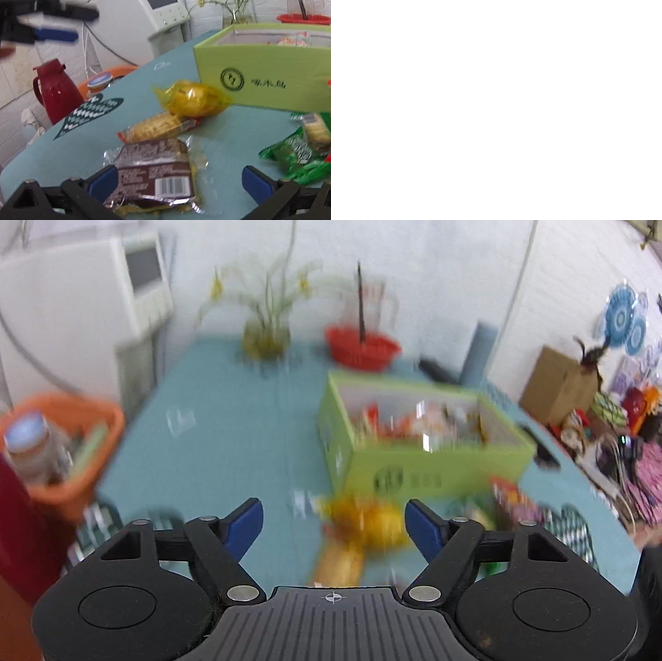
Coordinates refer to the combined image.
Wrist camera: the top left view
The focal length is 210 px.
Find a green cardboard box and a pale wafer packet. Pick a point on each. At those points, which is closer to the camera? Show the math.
Green cardboard box: at (289, 70), depth ≈ 22.6 cm
Pale wafer packet: at (157, 127), depth ≈ 26.1 cm
Compare the depths: 22.6 < 26.1
Closer to the camera: green cardboard box
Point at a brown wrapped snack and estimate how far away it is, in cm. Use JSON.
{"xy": [155, 169], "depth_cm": 19.0}
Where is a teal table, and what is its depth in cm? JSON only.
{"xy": [233, 132], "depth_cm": 25.1}
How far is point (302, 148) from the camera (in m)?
0.161
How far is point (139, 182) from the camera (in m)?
0.179
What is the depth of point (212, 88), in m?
0.254
